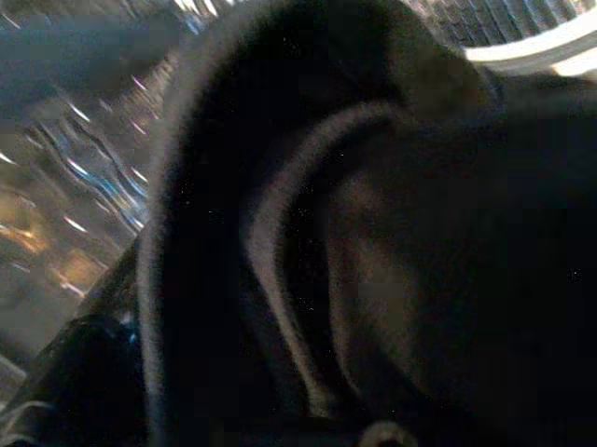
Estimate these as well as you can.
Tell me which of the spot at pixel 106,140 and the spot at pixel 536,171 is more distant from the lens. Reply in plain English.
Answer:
Of the spot at pixel 106,140 and the spot at pixel 536,171, the one with the larger depth is the spot at pixel 106,140.
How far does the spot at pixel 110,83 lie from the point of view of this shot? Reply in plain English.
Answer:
The spot at pixel 110,83 is at a depth of 30.4 centimeters.
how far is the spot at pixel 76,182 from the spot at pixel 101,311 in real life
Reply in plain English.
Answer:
As the crow flies, the spot at pixel 101,311 to the spot at pixel 76,182 is 22.5 centimeters.
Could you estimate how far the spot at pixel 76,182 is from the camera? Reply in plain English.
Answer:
From the viewpoint of this photo, the spot at pixel 76,182 is 25.0 centimeters away.
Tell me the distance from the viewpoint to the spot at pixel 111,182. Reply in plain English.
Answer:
In this image, the depth of the spot at pixel 111,182 is roughly 27.0 centimeters.
